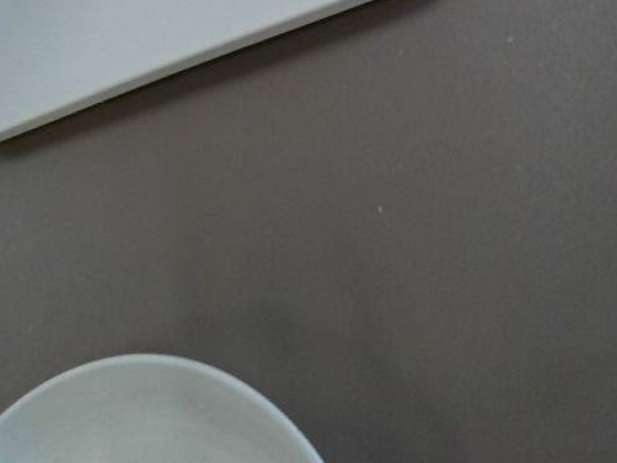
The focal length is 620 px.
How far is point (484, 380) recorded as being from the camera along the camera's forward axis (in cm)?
21.4

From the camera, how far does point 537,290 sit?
0.721 feet

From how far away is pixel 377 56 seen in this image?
0.924 feet

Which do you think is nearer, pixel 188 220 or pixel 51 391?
pixel 51 391

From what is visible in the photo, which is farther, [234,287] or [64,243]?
[64,243]

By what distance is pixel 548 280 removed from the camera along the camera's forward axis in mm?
220

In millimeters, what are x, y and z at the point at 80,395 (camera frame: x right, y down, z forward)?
(-92, 66, 246)

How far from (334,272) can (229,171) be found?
7.5cm

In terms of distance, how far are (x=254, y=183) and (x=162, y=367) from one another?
9.2 centimetres

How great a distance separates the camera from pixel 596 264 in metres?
0.216

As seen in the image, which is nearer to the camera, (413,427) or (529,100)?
(413,427)

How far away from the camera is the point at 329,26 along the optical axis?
0.298 meters

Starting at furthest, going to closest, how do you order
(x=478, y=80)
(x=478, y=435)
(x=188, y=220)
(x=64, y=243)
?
(x=64, y=243) > (x=188, y=220) > (x=478, y=80) > (x=478, y=435)

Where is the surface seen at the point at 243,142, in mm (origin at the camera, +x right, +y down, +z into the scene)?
(-30, -42, 291)

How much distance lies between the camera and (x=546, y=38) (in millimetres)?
255

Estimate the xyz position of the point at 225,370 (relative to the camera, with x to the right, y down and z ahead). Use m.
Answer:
(-0.034, 0.057, 0.251)

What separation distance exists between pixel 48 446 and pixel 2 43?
0.260 m

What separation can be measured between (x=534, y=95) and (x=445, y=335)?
10.3 centimetres

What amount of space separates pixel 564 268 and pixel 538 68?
0.085 metres

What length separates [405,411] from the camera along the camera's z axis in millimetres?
220

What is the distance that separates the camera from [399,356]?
22.8 centimetres

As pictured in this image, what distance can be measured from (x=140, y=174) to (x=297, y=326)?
4.68 inches

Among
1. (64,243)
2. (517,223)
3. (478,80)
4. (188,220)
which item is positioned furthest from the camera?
(64,243)
